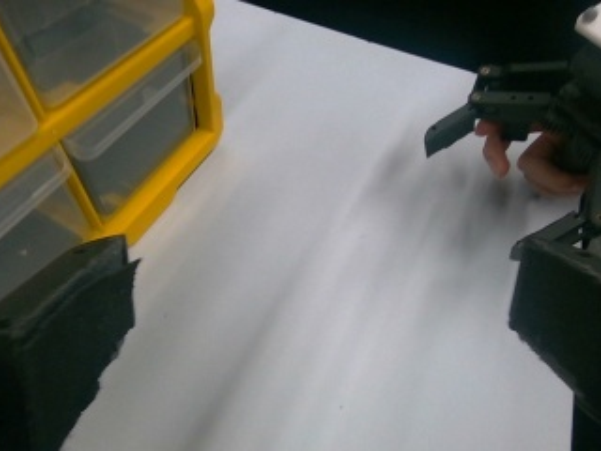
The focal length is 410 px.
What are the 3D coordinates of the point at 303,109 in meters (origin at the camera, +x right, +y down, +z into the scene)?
(0.002, -0.113, 0.398)

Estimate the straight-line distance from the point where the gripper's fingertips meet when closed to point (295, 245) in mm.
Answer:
195

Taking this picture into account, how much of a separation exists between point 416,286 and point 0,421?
27.3cm

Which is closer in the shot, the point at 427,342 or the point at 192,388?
the point at 192,388

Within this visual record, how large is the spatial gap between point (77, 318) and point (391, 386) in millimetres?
227

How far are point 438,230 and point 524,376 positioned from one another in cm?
11.8

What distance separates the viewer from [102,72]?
0.215 metres

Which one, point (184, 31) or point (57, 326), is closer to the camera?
point (57, 326)

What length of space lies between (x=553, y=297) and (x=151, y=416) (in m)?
0.225

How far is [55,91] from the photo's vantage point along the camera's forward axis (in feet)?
0.633

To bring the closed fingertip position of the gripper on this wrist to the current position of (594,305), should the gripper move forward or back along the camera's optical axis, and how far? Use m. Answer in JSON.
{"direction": "back", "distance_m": 0.042}

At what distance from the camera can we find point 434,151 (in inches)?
11.69

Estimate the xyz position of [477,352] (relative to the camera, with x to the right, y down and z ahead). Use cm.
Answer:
(11.8, 8.4, 27.4)

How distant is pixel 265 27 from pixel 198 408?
0.416 meters

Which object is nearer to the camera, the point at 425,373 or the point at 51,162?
the point at 51,162

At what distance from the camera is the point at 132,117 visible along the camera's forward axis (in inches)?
9.25

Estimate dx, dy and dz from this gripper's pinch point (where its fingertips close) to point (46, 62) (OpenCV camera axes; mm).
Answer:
(-123, -83, 69)

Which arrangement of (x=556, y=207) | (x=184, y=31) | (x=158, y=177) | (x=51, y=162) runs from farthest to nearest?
1. (x=556, y=207)
2. (x=158, y=177)
3. (x=184, y=31)
4. (x=51, y=162)

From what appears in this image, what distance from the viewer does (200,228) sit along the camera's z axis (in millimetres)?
309

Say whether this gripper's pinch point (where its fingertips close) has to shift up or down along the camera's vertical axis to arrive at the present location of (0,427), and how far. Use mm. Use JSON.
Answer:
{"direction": "down", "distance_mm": 22}

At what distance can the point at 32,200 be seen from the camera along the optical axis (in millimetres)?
195

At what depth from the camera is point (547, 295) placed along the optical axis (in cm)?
8.2

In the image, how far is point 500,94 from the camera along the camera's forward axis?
278 mm

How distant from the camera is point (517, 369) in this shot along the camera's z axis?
0.271 m

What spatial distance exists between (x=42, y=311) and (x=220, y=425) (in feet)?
0.658

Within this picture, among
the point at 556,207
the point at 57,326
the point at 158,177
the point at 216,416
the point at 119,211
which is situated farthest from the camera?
the point at 556,207

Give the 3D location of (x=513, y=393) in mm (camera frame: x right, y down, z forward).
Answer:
(135, 106, 261)
